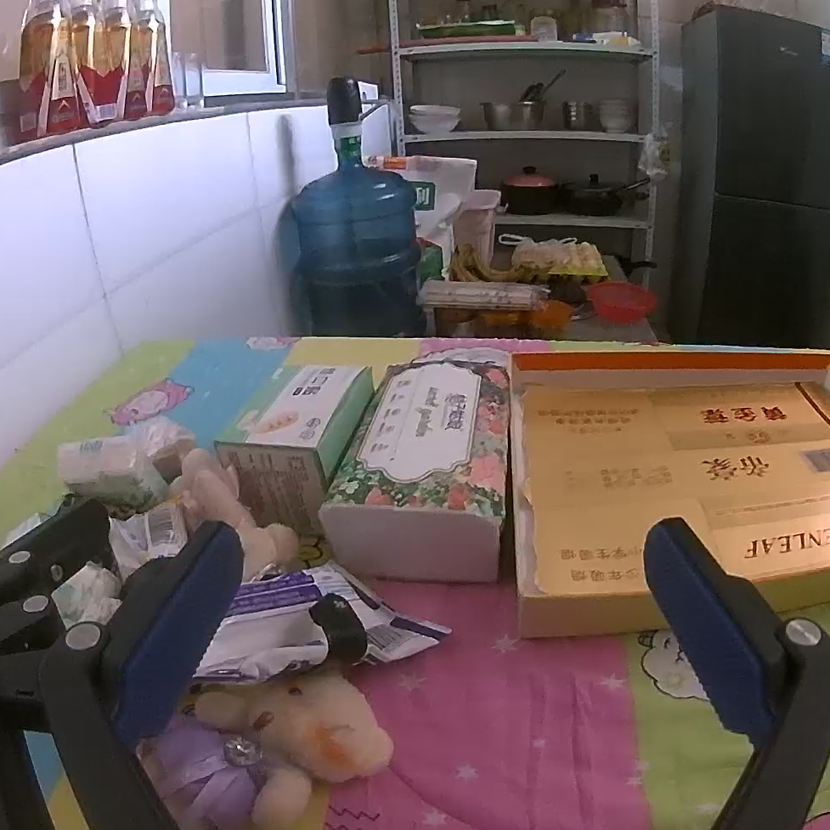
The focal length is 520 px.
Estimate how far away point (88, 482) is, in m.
0.238
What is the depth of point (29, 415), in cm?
40.9
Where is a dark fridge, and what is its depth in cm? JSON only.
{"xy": [761, 141], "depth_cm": 149.5}
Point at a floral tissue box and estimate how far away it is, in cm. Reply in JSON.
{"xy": [412, 505], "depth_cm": 23.0}
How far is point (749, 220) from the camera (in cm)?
164.5
